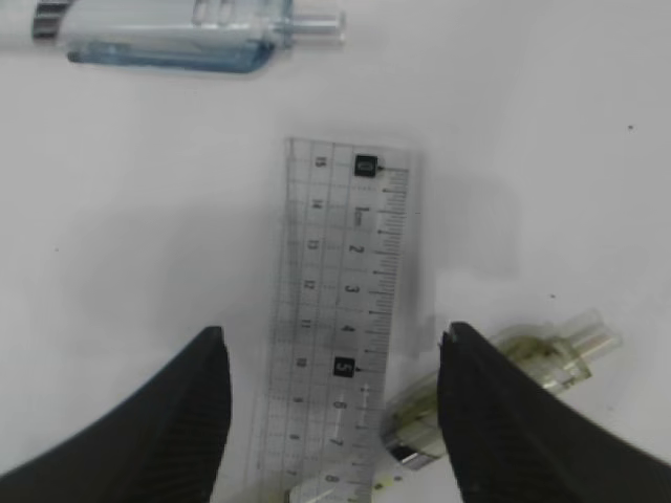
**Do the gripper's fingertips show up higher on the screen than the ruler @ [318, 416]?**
Yes.

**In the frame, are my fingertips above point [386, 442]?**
Yes.

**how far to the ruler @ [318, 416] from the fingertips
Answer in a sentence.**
It measures 2.6 centimeters.

